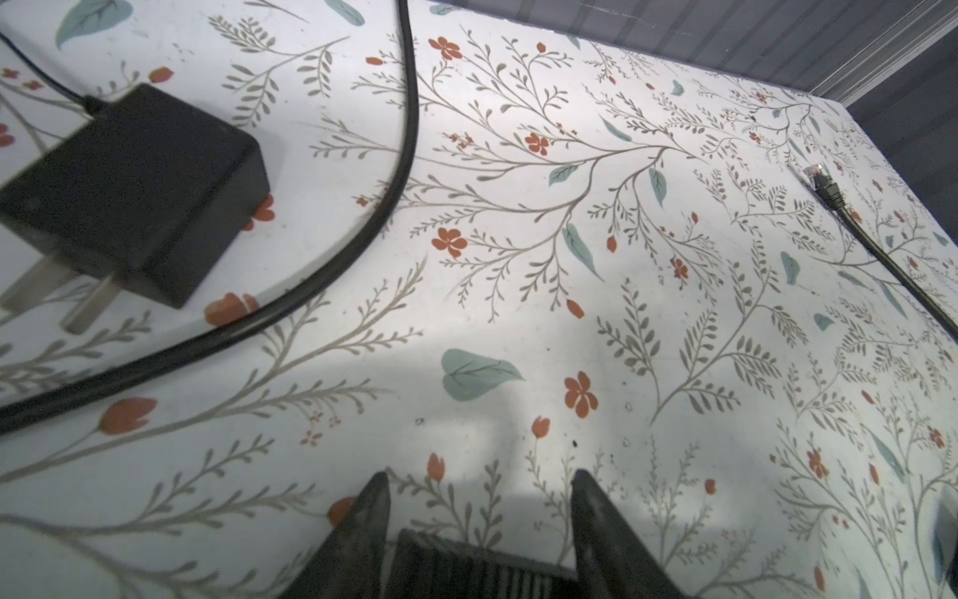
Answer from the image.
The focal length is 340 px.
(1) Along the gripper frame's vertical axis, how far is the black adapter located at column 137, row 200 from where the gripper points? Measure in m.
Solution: In gripper coordinates, the vertical correction needed to align with the black adapter located at column 137, row 200 is 0.070 metres up.
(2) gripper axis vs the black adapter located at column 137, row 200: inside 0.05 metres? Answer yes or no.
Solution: No.
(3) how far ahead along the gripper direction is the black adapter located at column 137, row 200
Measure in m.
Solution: Moving straight along its axis, the tool tip reaches the level of the black adapter located at column 137, row 200 after 0.026 metres.
